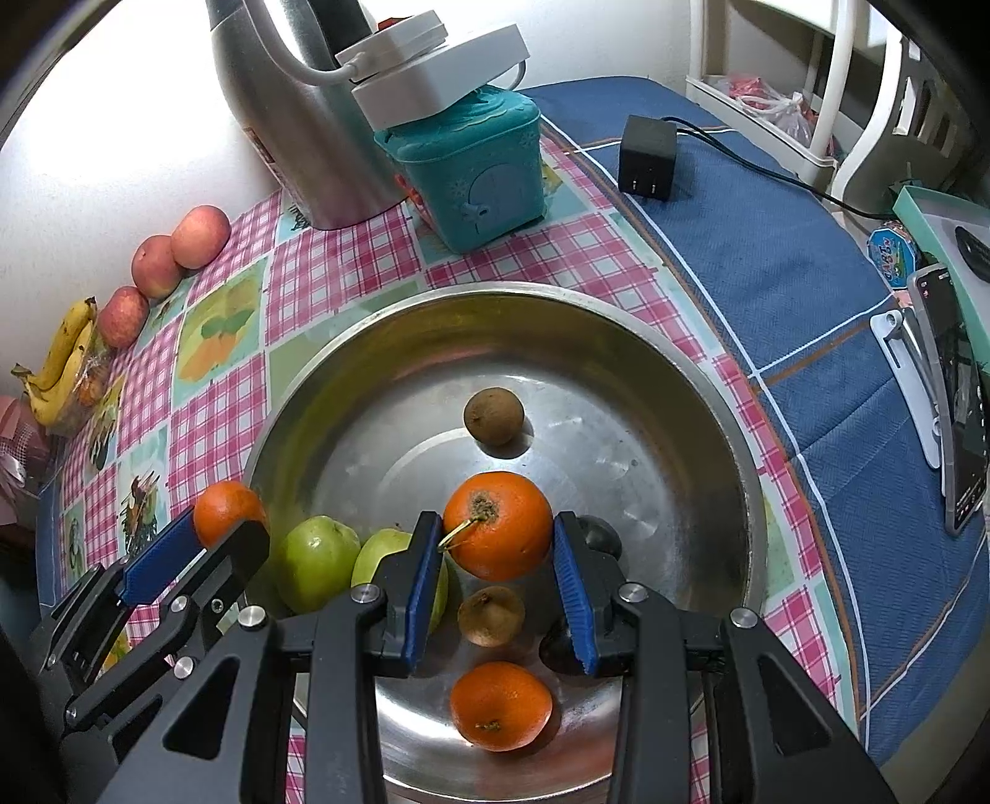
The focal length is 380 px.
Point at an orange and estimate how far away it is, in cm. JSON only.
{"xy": [507, 545], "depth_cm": 10.6}
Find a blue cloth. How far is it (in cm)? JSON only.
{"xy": [754, 243], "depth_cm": 18.4}
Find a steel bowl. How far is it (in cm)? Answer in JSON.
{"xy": [630, 439], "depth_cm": 16.0}
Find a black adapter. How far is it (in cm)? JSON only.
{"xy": [648, 149], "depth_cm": 17.7}
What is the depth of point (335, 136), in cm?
18.5
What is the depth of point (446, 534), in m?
0.114
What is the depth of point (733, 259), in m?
0.183
